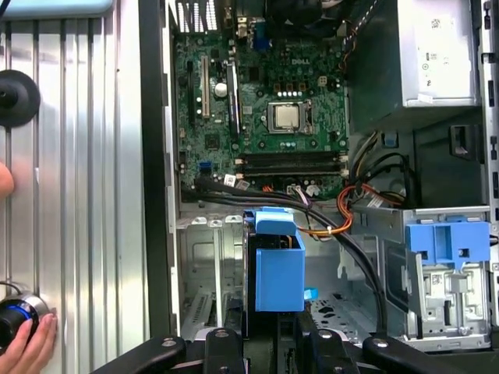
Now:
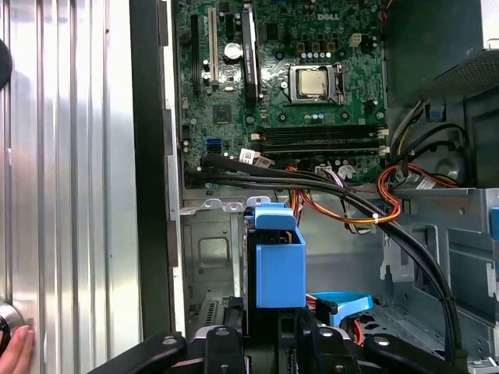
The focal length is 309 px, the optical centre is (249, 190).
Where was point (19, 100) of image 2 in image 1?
[46, 128]
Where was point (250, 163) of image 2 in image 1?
[232, 185]
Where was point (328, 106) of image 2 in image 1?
[299, 135]
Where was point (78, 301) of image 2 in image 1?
[93, 293]
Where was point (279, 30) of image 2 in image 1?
[260, 73]
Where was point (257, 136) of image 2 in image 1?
[240, 161]
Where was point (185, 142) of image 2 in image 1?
[182, 165]
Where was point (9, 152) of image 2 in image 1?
[37, 170]
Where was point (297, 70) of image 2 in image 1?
[274, 106]
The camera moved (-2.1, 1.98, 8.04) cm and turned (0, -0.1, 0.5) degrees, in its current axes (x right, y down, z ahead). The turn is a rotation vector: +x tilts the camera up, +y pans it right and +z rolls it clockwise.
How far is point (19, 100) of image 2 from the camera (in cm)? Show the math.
Same point in image 1: (46, 128)
Lens distortion: small
With the camera's turn undone = (46, 128) rotated by (0, 0.1, -0.5) degrees = (46, 130)
Disparity in y = 130 - 100 = 30 px
Pixels from centre = 130 - 190 = -60 px
Depth = (focal length · move down - pixels from centre · move ahead) / disparity = (309 · 1.98 - (-60) · 8.04) / 30 = (611.82 - (-482.4)) / 30 = 1094.22 / 30 = 36.5 cm
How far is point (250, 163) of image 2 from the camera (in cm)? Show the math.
Same point in image 1: (232, 185)
Lens distortion: small
With the camera's turn undone = (232, 185) rotated by (0, 0.1, -0.5) degrees = (232, 185)
Disparity in y = 185 - 163 = 22 px
Pixels from centre = 185 - 190 = -5 px
Depth = (focal length · move down - pixels from centre · move ahead) / disparity = (309 · 1.98 - (-5) · 8.04) / 22 = (611.82 - (-40.2)) / 22 = 652.02 / 22 = 29.6 cm
